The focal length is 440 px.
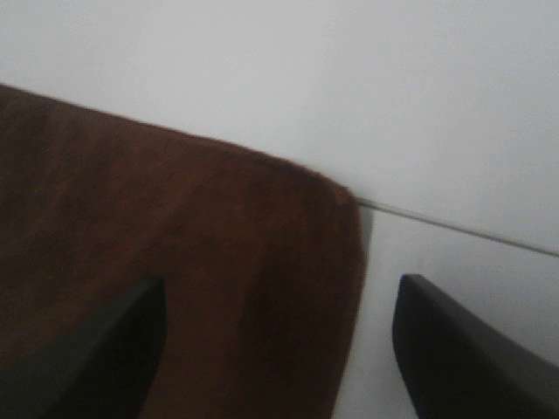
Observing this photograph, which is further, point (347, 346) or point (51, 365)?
point (347, 346)

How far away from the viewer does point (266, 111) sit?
0.650 feet

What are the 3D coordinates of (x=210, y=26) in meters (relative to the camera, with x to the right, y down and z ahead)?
(-0.036, -0.086, 0.225)

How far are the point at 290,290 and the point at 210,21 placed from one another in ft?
0.477

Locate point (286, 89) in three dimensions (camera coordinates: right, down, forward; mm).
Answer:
(3, -49, 202)

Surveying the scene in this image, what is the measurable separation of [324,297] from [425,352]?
63mm

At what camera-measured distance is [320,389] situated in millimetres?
150

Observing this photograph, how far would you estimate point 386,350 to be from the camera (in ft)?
0.497

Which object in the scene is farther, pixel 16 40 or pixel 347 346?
pixel 16 40

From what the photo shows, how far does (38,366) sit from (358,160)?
0.136 m

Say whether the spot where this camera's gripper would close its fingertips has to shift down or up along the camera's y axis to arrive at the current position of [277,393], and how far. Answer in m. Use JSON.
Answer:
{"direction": "down", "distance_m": 0.037}

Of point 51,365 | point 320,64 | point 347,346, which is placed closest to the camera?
point 51,365

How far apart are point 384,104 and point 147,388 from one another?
0.143m

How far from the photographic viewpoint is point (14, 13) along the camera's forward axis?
9.86 inches

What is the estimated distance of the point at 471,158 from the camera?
0.571ft

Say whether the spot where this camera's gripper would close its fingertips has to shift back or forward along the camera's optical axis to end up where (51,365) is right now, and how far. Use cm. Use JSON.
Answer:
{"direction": "back", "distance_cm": 4.6}

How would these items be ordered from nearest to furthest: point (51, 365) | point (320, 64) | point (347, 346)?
point (51, 365) < point (347, 346) < point (320, 64)

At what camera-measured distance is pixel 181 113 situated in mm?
205

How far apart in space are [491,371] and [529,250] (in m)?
0.101

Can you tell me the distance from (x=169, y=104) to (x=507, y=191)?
15.1 centimetres

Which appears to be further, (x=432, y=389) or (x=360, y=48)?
(x=360, y=48)

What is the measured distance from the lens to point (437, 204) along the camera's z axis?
0.170 m

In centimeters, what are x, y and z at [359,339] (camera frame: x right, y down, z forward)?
(2.8, 5.1, 15.4)

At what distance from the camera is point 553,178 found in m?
0.166

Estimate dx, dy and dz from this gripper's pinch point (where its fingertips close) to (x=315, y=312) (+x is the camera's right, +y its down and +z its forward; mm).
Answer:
(13, 12, 39)

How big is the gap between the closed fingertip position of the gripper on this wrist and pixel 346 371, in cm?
4.8

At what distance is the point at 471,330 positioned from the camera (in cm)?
8.8
